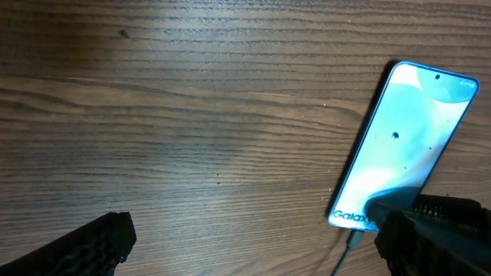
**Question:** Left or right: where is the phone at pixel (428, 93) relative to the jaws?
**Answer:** The phone at pixel (428, 93)? right.

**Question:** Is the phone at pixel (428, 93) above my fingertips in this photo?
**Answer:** Yes.

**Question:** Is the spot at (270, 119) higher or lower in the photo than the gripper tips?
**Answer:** The spot at (270, 119) is higher in the photo.

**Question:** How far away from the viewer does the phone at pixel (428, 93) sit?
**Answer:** 0.196 metres, roughly.

